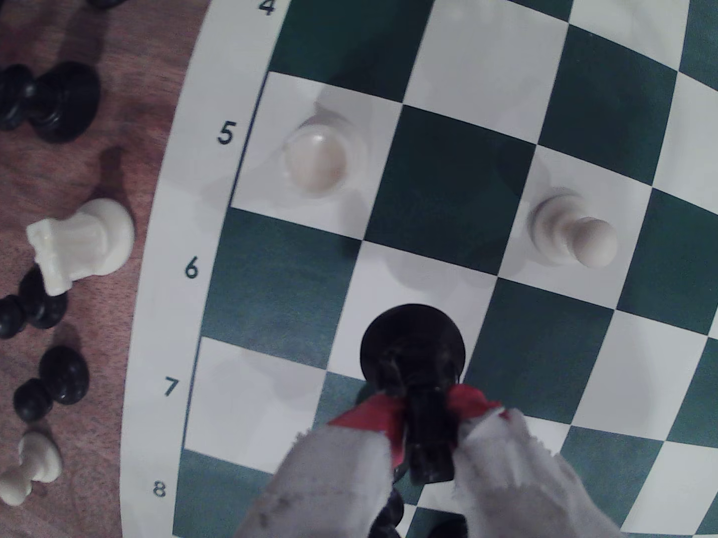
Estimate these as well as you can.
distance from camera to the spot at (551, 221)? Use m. 0.149 m.
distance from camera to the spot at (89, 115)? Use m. 0.150 m.
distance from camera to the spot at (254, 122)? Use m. 0.153 m.
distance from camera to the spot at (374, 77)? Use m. 0.150 m.
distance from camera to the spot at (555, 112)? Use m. 0.151 m.
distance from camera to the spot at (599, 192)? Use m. 0.154 m.
